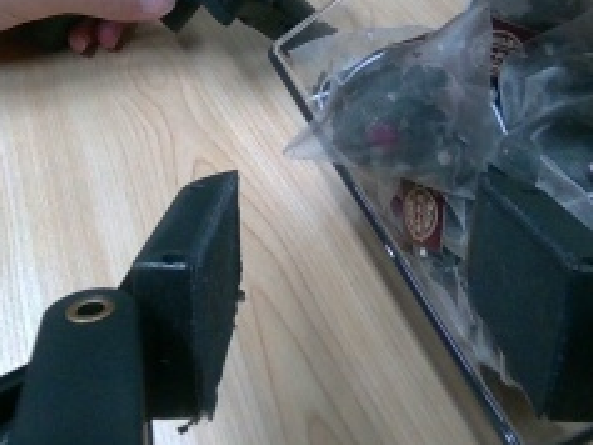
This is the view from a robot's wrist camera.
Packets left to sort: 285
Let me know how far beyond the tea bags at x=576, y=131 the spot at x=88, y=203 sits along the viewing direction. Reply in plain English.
Along the optical axis, the spot at x=88, y=203 is offset behind the tea bags at x=576, y=131 by 9.7 cm.
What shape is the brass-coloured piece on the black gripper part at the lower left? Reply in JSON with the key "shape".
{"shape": "ring"}
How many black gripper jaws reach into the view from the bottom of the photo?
Two jaws
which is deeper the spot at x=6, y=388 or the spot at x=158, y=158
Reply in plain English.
Of the two, the spot at x=6, y=388 and the spot at x=158, y=158, the farther is the spot at x=158, y=158.
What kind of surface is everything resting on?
Everything rests on a light surface with a wood grain.
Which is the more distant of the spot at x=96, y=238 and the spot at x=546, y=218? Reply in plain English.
In this photo, of the spot at x=96, y=238 and the spot at x=546, y=218, the more distant one is the spot at x=96, y=238.
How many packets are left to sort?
There are 285 packets left to sort.
